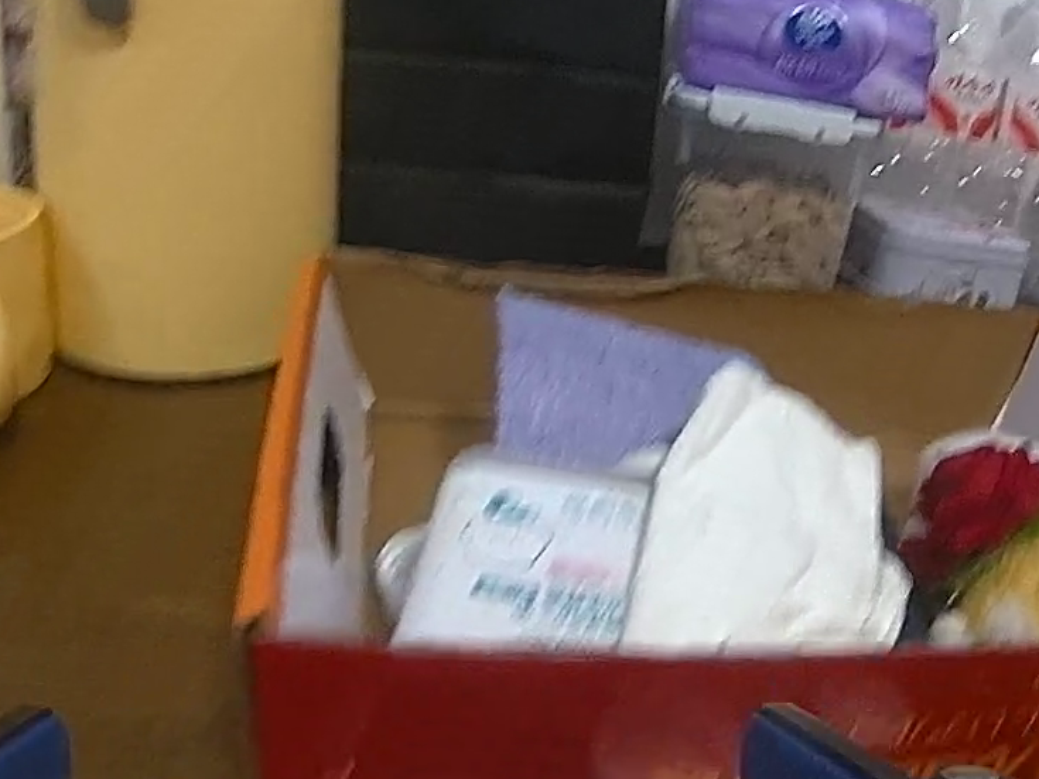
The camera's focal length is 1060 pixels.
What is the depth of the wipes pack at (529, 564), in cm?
26.4
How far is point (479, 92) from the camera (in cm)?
53.8
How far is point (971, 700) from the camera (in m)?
0.217
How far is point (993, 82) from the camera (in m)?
0.585
